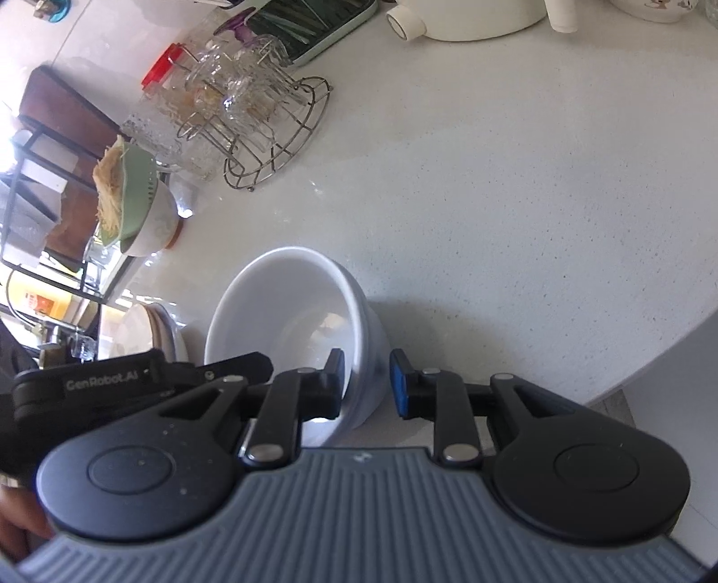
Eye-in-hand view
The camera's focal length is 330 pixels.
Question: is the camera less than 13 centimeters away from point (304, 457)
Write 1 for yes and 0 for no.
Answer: 1

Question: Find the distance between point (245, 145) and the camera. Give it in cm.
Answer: approximately 38.1 centimeters

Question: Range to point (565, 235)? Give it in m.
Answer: approximately 0.156 meters

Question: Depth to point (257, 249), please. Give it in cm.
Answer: approximately 29.3 centimeters

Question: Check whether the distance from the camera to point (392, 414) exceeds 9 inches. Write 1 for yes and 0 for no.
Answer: 0

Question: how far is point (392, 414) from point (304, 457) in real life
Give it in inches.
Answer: approximately 5.2 inches

